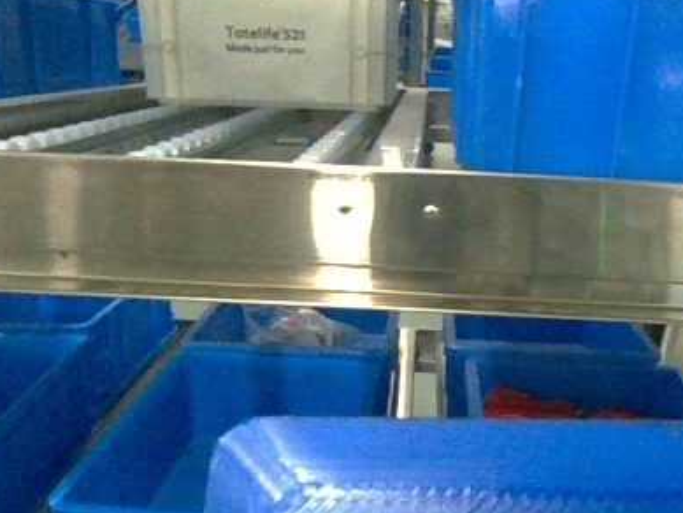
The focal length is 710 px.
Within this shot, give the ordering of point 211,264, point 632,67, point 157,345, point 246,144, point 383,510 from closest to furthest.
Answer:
1. point 383,510
2. point 632,67
3. point 211,264
4. point 246,144
5. point 157,345

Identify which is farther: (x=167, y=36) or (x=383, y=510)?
(x=167, y=36)

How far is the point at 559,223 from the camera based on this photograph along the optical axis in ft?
1.502

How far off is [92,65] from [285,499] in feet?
4.416

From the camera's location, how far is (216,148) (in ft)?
2.744

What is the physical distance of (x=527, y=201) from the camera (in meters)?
0.456

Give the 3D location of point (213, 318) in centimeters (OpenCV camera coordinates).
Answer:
(-22.5, 11.3, 129.1)

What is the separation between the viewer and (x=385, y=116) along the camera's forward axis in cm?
116.6

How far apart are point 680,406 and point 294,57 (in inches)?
30.96

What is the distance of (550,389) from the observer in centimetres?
110.2

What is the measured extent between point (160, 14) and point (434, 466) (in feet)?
3.733

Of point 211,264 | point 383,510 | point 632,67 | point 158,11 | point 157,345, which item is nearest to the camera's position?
point 383,510

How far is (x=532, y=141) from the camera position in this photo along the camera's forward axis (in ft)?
1.513

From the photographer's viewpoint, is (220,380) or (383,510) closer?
(383,510)

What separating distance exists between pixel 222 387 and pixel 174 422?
9.0 cm

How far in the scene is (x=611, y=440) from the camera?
0.069 meters

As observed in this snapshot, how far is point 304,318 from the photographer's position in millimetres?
1423

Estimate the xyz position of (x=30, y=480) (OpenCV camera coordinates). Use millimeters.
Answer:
(-410, 298, 959)

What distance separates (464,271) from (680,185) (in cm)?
14.9

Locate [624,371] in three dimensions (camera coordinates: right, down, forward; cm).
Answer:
(44.9, 18.2, 107.9)

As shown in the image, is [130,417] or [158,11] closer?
[130,417]

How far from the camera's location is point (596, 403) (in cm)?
109.2

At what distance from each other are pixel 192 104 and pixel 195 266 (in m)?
0.691
